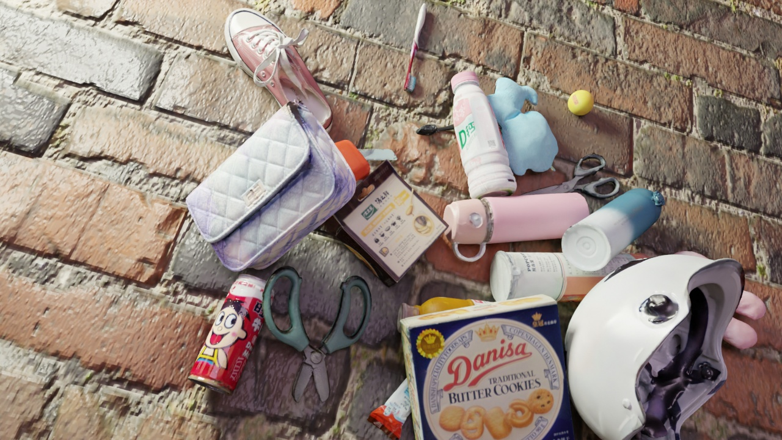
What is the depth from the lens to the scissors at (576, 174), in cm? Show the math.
Edges: (525, 193), (611, 196)
True size parallel to the image plane ~ 13.2 cm
Apparent size = sqrt((611 - 525)**2 + (196 - 193)**2) = 86 px
Focal length ~ 560 px
Distance = focal length * true size / apparent size = 560 * 13.2 / 86 = 86.0 cm
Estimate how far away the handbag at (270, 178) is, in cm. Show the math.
Edges: (207, 242), (332, 139)
True size parallel to the image plane ~ 19.6 cm
Apparent size = sqrt((332 - 207)**2 + (242 - 139)**2) = 162 px
Distance = focal length * true size / apparent size = 560 * 19.6 / 162 = 67.8 cm
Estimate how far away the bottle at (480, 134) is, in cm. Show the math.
Edges: (465, 70), (495, 195)
True size parallel to the image plane ~ 19.0 cm
Apparent size = sqrt((495 - 465)**2 + (195 - 70)**2) = 129 px
Distance = focal length * true size / apparent size = 560 * 19.0 / 129 = 82.5 cm
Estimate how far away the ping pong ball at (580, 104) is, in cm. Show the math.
Edges: (567, 102), (594, 102)
True size parallel to the image plane ~ 4.4 cm
Apparent size = 594 - 567 = 27 px
Distance = focal length * true size / apparent size = 560 * 4.4 / 27 = 91.3 cm
